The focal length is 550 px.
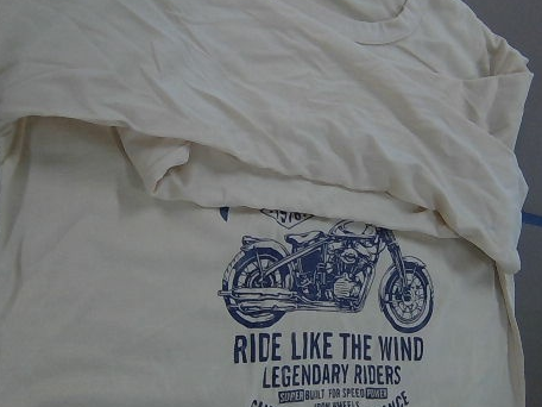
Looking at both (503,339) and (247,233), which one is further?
(503,339)

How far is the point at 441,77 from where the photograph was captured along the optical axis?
46.5 centimetres

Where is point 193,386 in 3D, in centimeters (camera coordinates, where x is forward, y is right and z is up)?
(31.1, -4.4, -10.3)

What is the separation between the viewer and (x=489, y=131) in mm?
468

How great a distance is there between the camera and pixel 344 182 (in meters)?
0.39

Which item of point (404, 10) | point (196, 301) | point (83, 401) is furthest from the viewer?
point (404, 10)

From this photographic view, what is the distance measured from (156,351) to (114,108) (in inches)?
5.22

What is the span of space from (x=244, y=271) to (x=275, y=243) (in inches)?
1.15

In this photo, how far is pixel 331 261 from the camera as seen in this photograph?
377 millimetres

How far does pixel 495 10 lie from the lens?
1.728 ft

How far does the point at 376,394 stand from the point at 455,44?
30.1 cm

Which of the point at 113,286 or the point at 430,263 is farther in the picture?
the point at 430,263

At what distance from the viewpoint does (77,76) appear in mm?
288

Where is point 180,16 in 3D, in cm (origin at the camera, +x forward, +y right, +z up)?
(34.6, -5.6, 11.6)

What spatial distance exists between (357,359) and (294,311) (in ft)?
0.19

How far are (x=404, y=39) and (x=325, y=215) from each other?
0.573 feet

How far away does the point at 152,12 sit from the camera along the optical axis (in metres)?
0.34

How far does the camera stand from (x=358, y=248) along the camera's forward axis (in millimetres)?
389

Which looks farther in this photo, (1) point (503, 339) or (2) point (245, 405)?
(1) point (503, 339)

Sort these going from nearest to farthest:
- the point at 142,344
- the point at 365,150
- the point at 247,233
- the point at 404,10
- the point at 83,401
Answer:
the point at 83,401 < the point at 142,344 < the point at 247,233 < the point at 365,150 < the point at 404,10

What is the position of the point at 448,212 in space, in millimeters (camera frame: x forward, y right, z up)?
(422, 136, -7)

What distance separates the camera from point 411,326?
404mm

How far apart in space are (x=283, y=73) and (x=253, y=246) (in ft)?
0.40
